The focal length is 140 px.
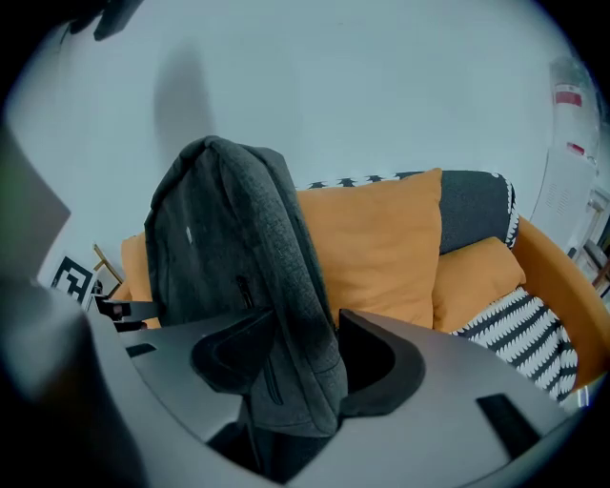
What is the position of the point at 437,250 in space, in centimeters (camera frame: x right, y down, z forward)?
(22.7, 1.8, 20.0)

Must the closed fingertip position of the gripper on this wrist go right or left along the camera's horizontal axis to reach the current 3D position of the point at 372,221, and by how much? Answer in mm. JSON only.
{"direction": "right", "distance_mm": 98}

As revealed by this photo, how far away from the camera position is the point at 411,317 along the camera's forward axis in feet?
0.644

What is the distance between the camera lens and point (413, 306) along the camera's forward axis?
19.9 cm

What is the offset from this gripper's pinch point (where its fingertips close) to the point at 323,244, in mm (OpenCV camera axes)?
(30, -47, 79)

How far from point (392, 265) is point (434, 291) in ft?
0.463

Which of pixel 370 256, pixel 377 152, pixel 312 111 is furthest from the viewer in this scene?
pixel 377 152

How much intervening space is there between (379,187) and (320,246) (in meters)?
0.134

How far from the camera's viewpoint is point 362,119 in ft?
0.767

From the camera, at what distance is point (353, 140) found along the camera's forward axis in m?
0.261

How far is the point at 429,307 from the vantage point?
0.676 feet

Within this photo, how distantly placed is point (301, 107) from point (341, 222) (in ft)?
0.831

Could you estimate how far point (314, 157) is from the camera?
0.289 metres

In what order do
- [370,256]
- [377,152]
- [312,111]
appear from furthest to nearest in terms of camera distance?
[377,152] → [312,111] → [370,256]

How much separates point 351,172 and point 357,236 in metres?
0.190

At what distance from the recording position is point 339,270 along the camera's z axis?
0.611ft

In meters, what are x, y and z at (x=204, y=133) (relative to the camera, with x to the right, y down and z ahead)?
(-0.244, -0.256, 0.258)

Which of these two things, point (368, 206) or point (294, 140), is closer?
point (368, 206)

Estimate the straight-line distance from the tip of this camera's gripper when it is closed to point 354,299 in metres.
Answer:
0.116

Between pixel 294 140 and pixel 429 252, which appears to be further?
pixel 294 140

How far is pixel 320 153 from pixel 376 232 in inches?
8.27

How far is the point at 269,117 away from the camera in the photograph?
243mm

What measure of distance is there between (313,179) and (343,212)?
16.3 centimetres

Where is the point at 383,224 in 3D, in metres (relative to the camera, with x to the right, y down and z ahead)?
(0.108, -0.022, 0.186)

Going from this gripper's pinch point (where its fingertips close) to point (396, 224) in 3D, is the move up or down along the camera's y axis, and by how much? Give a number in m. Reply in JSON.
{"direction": "up", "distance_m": 0.075}

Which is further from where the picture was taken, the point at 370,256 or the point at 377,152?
the point at 377,152

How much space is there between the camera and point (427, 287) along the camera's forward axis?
204mm
